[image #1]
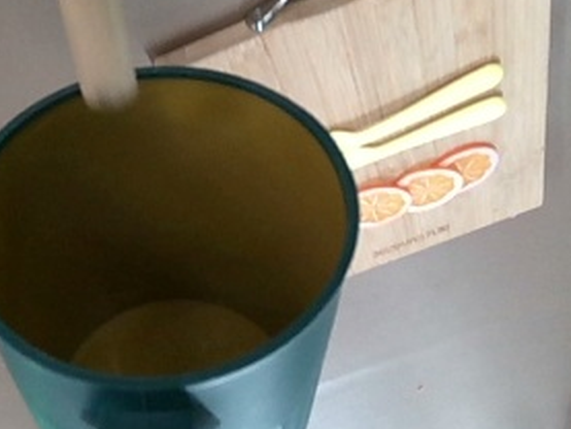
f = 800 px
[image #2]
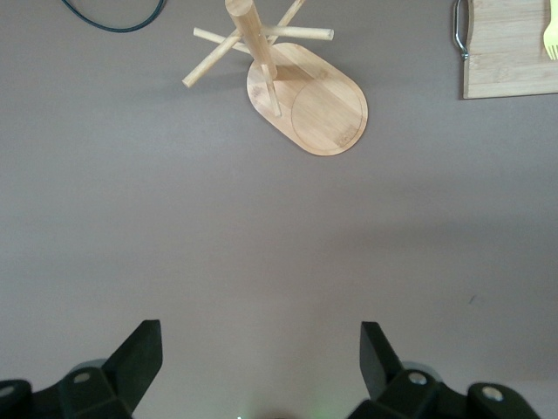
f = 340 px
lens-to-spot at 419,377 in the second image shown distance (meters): 0.10
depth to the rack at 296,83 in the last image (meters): 0.56
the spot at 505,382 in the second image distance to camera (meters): 0.65
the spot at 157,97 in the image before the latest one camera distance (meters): 0.19
